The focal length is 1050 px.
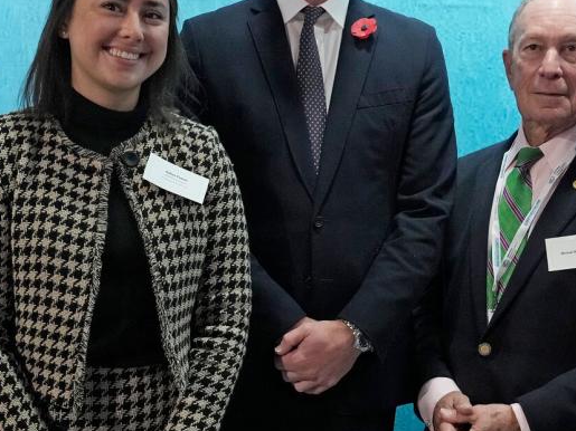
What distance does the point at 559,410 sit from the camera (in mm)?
2084

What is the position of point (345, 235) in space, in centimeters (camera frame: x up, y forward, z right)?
(-4, 230, 13)

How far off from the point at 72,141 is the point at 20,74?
1201 millimetres

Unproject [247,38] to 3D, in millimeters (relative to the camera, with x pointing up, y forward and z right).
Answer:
(409, 2422, -93)

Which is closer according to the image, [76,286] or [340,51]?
[76,286]

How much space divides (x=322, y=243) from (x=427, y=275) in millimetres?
240

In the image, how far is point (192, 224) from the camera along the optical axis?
1927mm

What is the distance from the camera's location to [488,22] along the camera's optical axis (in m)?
3.04

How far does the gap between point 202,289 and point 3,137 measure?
1.51ft

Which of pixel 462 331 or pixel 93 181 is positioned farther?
pixel 462 331

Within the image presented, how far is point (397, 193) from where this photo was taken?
7.83 feet

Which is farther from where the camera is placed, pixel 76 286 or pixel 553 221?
pixel 553 221

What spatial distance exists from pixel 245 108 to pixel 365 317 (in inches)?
21.5

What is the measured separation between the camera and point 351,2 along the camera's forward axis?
2470mm

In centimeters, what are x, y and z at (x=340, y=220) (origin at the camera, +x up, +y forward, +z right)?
(-1, 231, 12)

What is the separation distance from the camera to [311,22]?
2.44 meters

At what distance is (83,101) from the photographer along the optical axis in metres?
1.95

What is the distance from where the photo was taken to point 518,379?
7.15 ft

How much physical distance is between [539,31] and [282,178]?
64 centimetres

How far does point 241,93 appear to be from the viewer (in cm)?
237

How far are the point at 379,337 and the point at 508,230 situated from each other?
0.37 m
